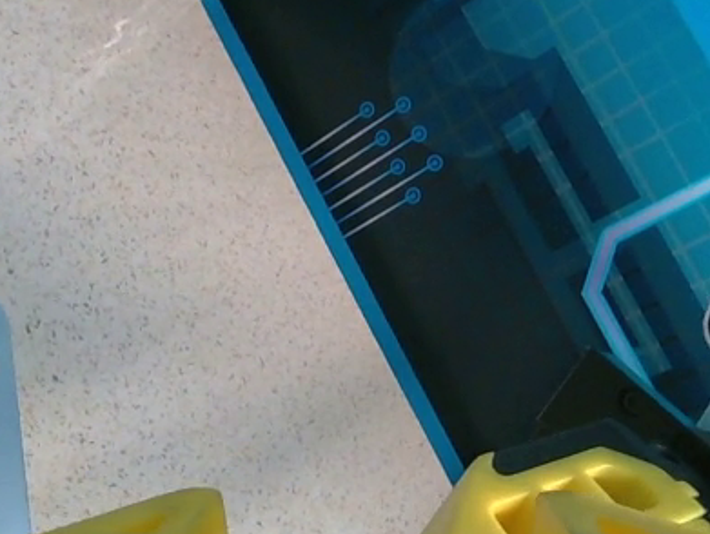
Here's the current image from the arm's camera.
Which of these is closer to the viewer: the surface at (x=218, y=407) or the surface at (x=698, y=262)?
The surface at (x=218, y=407)
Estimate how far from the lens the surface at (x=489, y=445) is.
78.3 cm
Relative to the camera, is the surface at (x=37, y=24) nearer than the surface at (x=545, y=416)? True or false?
False
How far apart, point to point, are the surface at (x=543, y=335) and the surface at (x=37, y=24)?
55.0 cm
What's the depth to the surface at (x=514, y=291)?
75.3 cm
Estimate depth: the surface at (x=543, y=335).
74.4 cm
